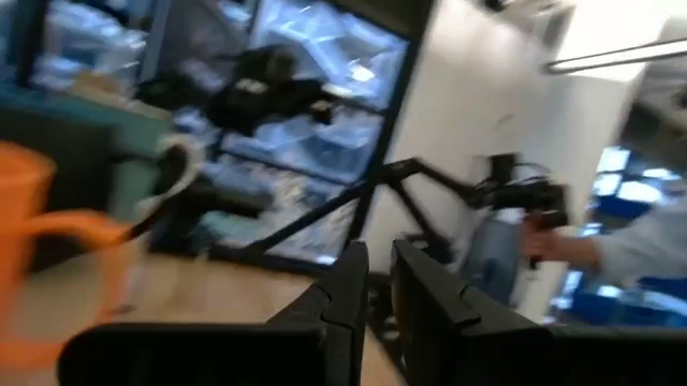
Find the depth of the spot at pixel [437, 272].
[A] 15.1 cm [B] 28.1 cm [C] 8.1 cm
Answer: [C]
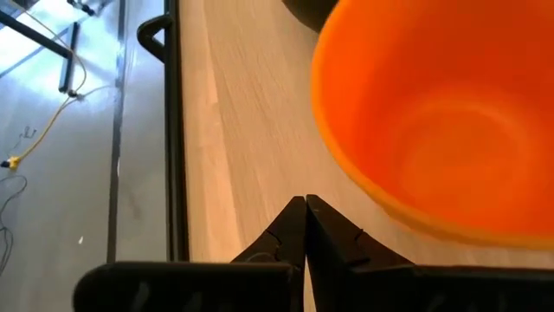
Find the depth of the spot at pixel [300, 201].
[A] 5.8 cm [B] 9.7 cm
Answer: [B]
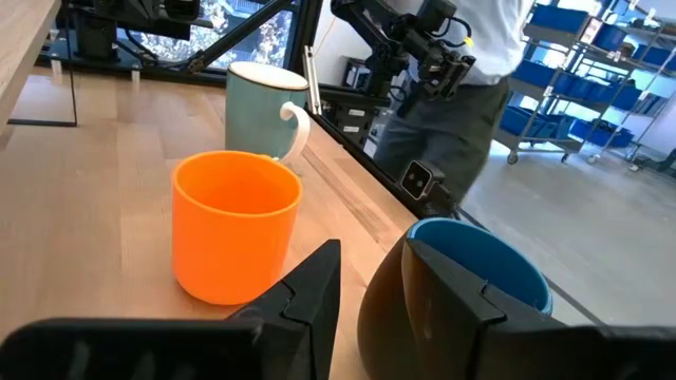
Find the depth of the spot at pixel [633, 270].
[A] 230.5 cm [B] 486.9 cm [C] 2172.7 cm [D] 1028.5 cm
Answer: [A]
